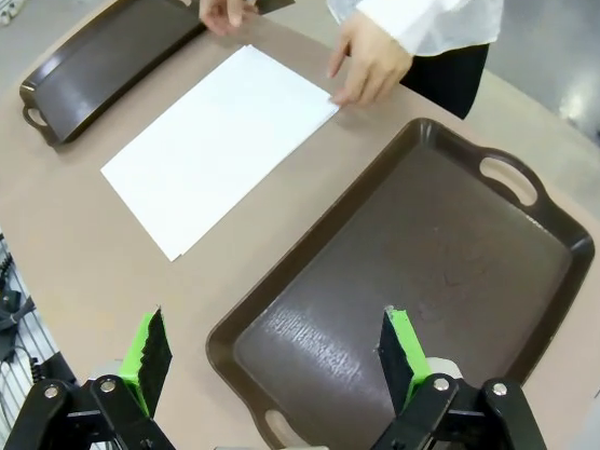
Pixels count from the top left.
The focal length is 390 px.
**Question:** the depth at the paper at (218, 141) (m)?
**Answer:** around 0.540 meters

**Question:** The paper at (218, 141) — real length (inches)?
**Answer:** around 12.4 inches

